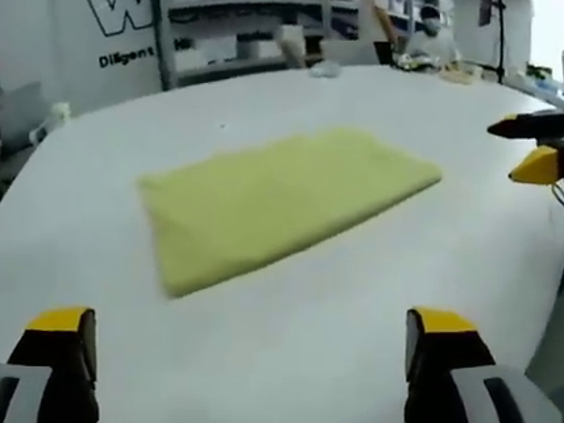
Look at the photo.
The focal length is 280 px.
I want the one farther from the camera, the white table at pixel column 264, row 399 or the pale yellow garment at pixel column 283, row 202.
the pale yellow garment
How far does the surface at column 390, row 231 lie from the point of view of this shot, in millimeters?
268 mm
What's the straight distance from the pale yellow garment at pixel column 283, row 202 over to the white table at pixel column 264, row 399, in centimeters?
21 cm
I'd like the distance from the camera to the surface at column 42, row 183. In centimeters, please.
37 cm
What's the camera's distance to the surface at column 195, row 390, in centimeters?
15 cm
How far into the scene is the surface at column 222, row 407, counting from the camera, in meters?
0.14 m
